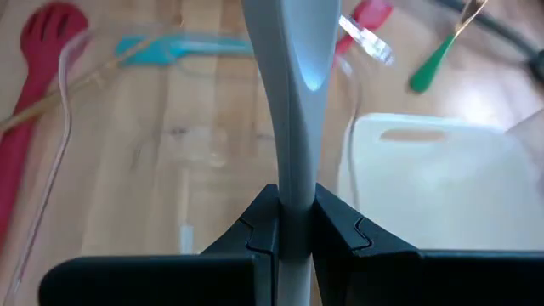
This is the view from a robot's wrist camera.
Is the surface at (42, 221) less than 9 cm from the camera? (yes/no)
No.
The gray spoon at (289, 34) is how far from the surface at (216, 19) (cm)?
I'd say 26.9 cm.
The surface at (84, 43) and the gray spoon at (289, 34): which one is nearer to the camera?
Pretty sure it's the gray spoon at (289, 34).
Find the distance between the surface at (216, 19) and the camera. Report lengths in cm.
31.2 cm, roughly.
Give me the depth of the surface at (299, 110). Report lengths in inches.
3.2 in.
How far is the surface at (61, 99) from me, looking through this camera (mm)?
About 245 mm from the camera.
